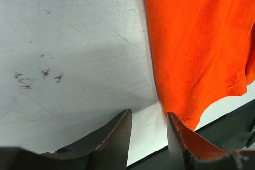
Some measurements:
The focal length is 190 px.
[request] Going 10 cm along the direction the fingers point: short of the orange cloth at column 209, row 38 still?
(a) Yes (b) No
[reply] b
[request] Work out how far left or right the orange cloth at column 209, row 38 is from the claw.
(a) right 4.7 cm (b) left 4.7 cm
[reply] a
